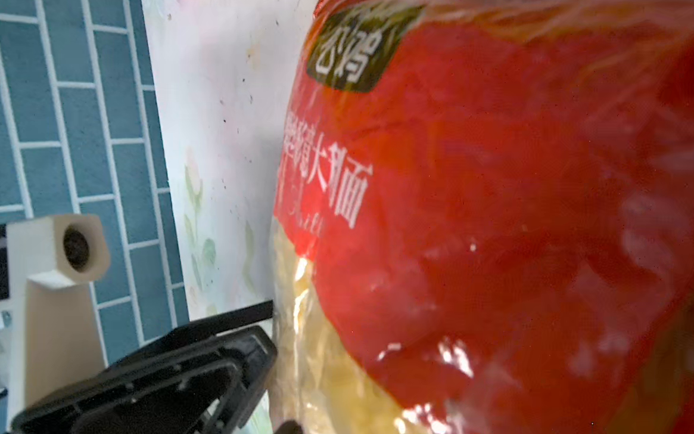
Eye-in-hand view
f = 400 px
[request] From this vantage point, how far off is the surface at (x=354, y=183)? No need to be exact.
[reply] 4 in, roughly.
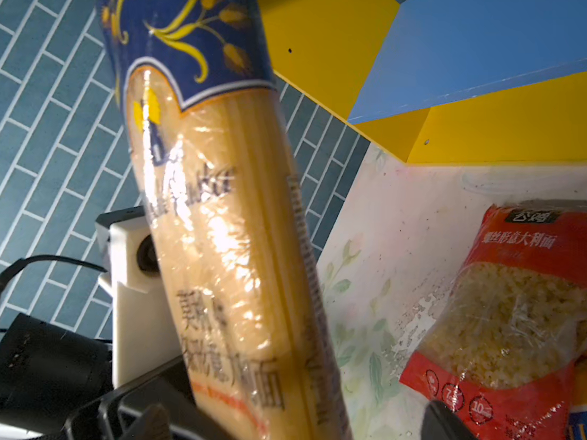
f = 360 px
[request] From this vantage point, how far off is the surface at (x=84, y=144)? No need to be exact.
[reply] 25 in, roughly.
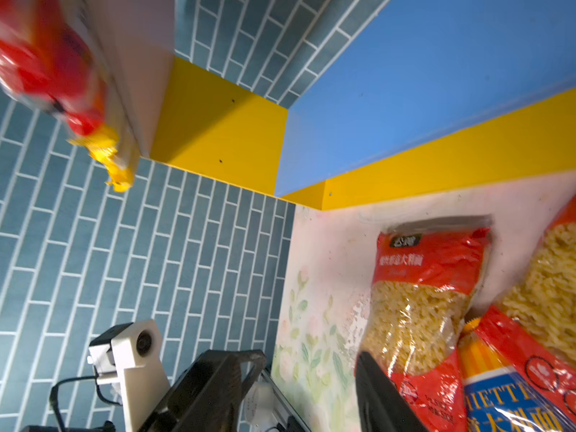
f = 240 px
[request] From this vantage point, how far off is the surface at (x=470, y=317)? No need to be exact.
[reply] 11 in, roughly.
